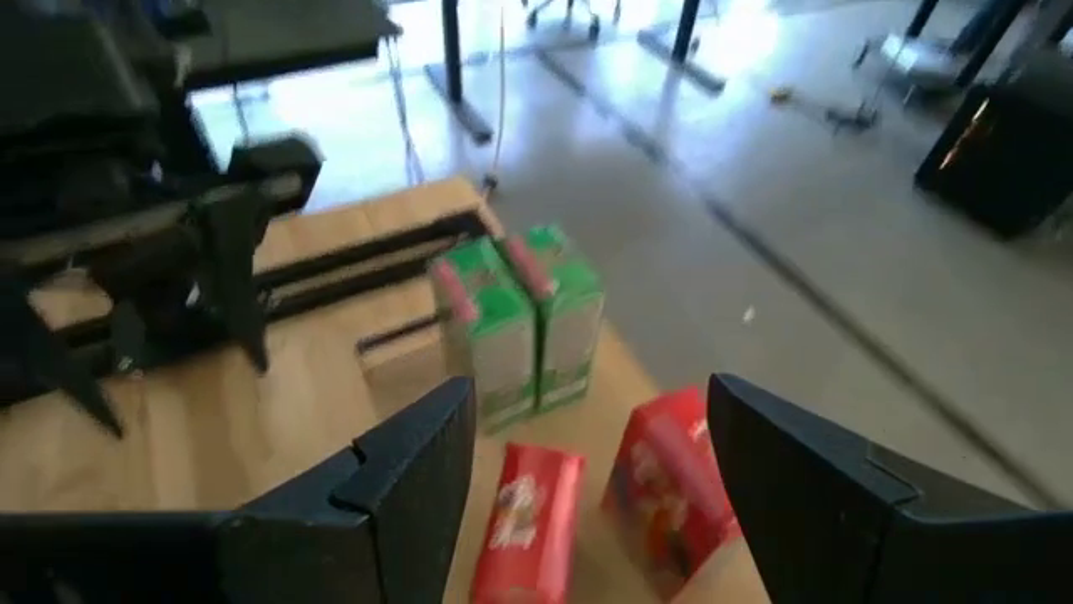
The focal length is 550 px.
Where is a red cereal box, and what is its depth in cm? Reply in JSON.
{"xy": [523, 564], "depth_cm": 21.8}
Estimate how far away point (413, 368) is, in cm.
43.3
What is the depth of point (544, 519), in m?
0.231
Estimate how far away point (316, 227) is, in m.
0.747
